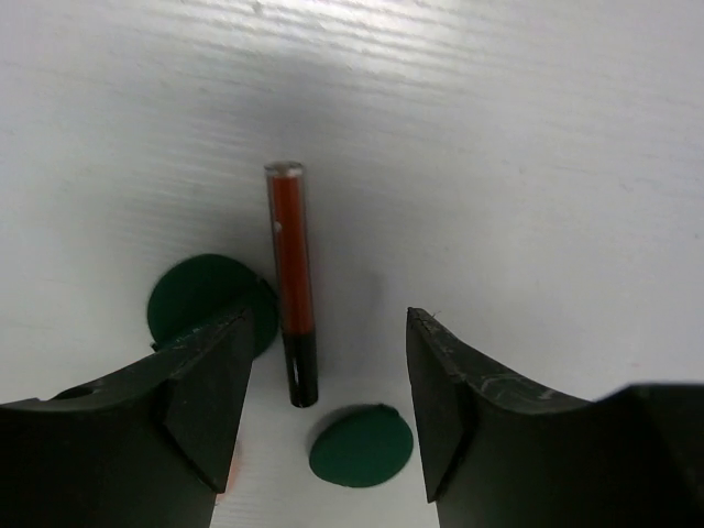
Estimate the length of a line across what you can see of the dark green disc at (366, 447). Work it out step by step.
Real size ≈ 5.2 cm
Edges: (320, 476), (405, 423)
Size in the image = √((405 − 320)² + (476 − 423)²) = 100 px
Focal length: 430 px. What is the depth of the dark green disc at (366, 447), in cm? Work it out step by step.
Depth = focal length × real size / size in the image = 430 × 5.2 / 100 = 22.4 cm
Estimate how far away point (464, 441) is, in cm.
7.4
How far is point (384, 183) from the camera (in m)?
0.160
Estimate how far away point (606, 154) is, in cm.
16.2
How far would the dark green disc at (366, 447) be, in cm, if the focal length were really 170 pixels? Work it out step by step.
Depth = focal length × real size / size in the image = 170 × 5.2 / 100 = 8.8 cm
